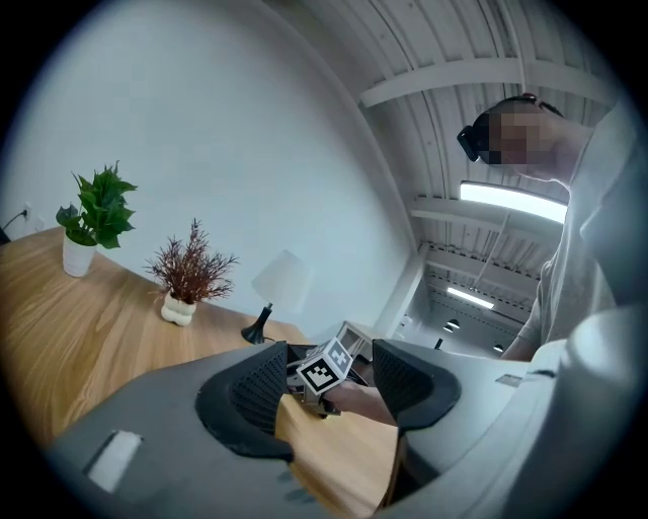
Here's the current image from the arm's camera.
Judging by depth only, is the surface at column 253, row 204 nearer to the viewer than the surface at column 453, row 258? True or false?
True
What distance is the surface at column 258, row 142 from the camera at in cm? Reply in plain English.
The surface at column 258, row 142 sits 83.6 cm from the camera.
depth of the surface at column 245, row 167
[cm] Reply in plain English.
The camera is separated from the surface at column 245, row 167 by 84.0 cm.
Range to the surface at column 199, row 351 in cm? Reply in plain English.
The surface at column 199, row 351 is at a depth of 31.0 cm.
From the camera, how far is the surface at column 357, row 225 in cm? Reply in plain English.
Measured from the camera, the surface at column 357, row 225 is 158.4 cm away.
what's the real distance the surface at column 453, row 258 to the surface at column 446, row 329
[cm] Reply in plain English.
The 3D distance between the surface at column 453, row 258 and the surface at column 446, row 329 comes to 210.6 cm.
How far away from the viewer does the surface at column 446, row 329 sit in cm? Reply in plain English.
The surface at column 446, row 329 is at a depth of 323.4 cm.
